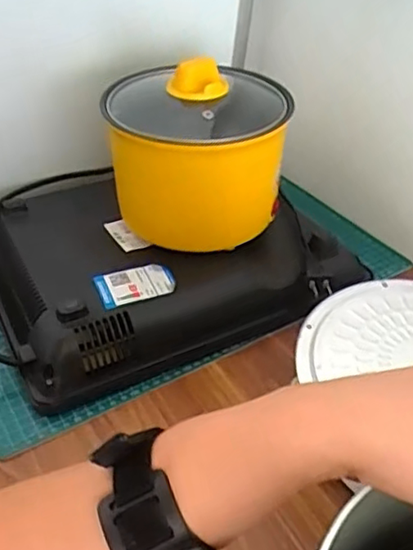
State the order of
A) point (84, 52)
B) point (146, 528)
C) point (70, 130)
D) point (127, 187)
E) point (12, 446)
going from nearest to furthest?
1. point (146, 528)
2. point (12, 446)
3. point (127, 187)
4. point (84, 52)
5. point (70, 130)

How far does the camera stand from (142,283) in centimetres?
53.9

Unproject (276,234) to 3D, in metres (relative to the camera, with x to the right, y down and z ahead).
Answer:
(0.069, -0.040, 0.596)

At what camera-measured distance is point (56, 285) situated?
0.633 metres

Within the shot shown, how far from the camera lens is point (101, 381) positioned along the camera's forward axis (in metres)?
0.503

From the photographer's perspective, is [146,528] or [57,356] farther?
[57,356]

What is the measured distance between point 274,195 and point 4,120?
0.451m

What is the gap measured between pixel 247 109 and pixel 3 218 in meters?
0.276

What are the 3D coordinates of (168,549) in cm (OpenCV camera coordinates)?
(-1.7, 12.5, 28.7)

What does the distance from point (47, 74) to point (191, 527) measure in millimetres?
545

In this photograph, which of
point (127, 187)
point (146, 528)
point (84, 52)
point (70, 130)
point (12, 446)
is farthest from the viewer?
point (70, 130)

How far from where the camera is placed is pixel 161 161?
19.67 inches

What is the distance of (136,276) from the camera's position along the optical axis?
554 mm

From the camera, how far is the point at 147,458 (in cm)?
29.6

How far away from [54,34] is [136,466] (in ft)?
1.481

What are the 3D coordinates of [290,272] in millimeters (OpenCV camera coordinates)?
(80, -2, 580)

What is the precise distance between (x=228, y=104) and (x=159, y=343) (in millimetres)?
241

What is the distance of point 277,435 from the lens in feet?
0.890

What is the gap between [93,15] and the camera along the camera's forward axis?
0.539 meters

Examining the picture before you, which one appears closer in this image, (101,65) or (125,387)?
(125,387)

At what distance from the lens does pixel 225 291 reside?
0.568 meters

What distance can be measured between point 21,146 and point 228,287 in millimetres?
435
